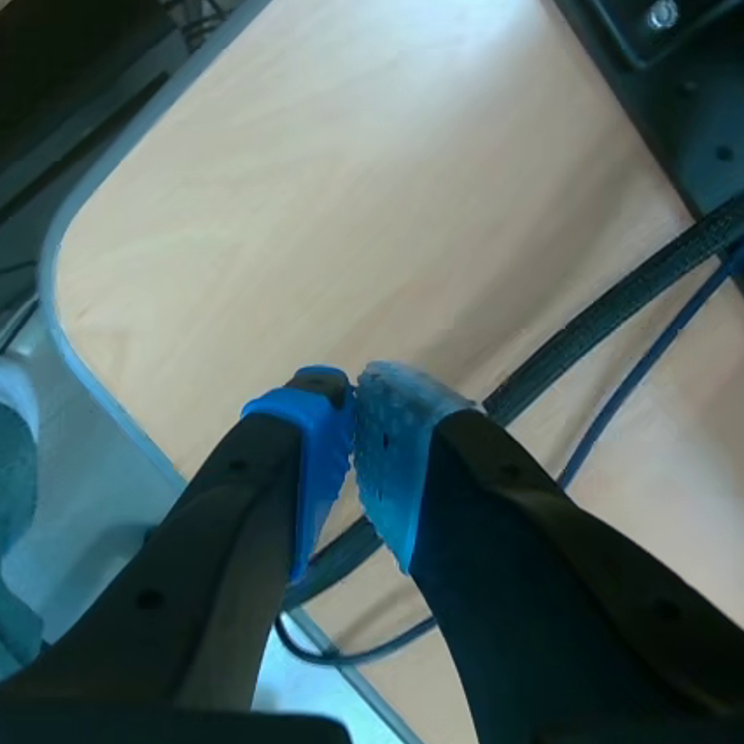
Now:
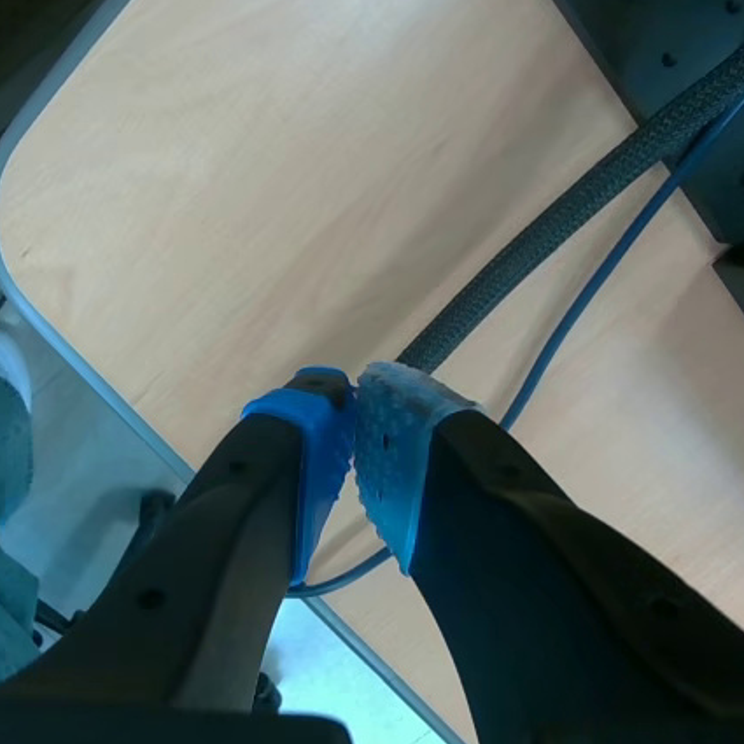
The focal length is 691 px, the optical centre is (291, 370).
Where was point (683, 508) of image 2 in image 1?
[721, 590]
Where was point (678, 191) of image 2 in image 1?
[728, 280]
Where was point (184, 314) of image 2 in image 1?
[236, 380]
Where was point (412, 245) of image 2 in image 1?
[465, 322]
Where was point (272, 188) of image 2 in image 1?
[330, 260]
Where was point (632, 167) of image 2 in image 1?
[691, 259]
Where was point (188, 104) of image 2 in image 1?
[252, 175]
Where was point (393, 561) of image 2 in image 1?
[429, 633]
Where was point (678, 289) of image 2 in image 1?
[724, 374]
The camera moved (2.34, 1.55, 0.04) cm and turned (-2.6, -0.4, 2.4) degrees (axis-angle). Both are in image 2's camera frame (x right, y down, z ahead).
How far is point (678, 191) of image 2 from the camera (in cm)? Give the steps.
In image 1: (728, 280)
Lens distortion: small
With the camera's turn undone = (728, 280) rotated by (2.6, 0.4, -2.4) degrees = (733, 229)
Parallax in x = 733 - 678 = 55 px
Pixels from centre = 733 - 291 = 442 px
Depth = (focal length * move right - pixels from centre * move ahead) / parallax = (691 * 2.34 - 442 * 0.04) / 55 = (1616.94 - 17.68) / 55 = 1599.26 / 55 = 29.1 cm
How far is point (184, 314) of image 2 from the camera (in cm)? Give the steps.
In image 1: (236, 380)
Lens distortion: small
With the camera's turn undone = (236, 380) rotated by (2.6, 0.4, -2.4) degrees = (241, 351)
Parallax in x = 241 - 184 = 57 px
Pixels from centre = 241 - 291 = -50 px
Depth = (focal length * move right - pixels from centre * move ahead) / parallax = (691 * 2.34 - (-50) * 0.04) / 57 = (1616.94 - (-2)) / 57 = 1618.94 / 57 = 28.4 cm
